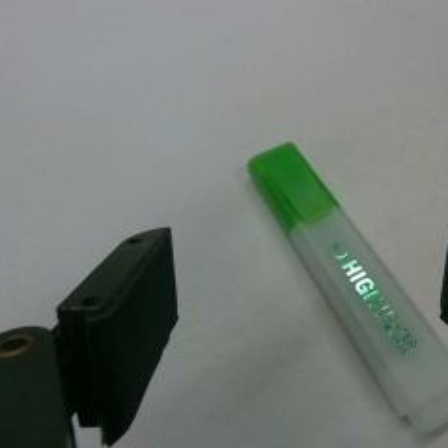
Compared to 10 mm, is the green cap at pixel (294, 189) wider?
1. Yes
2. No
1. Yes
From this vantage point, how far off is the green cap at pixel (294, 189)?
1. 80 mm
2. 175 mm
2. 175 mm
